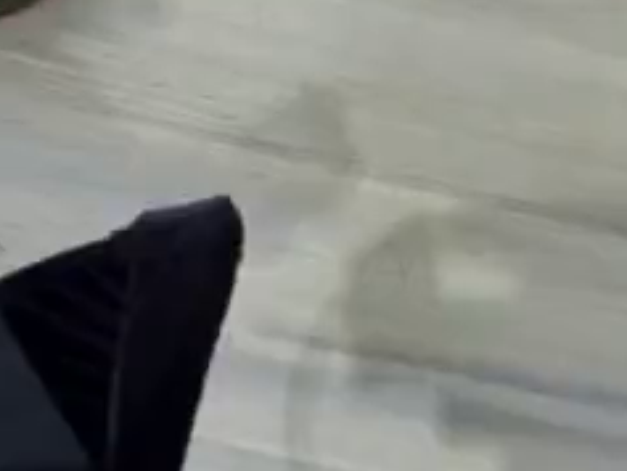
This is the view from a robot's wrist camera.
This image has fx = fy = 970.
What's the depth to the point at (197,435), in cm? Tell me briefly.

The depth of the point at (197,435) is 50.3cm.

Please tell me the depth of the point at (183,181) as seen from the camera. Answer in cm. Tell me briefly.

The distance from the camera to the point at (183,181) is 50.3cm.

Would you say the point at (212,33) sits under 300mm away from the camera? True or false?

false

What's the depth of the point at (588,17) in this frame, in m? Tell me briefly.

From the viewpoint of this photo, the point at (588,17) is 0.488m away.

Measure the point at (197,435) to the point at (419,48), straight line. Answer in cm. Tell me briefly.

The point at (197,435) and the point at (419,48) sit about 22.4cm from each other.

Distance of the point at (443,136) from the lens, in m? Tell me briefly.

The estimated depth of the point at (443,136) from the camera is 0.494m.

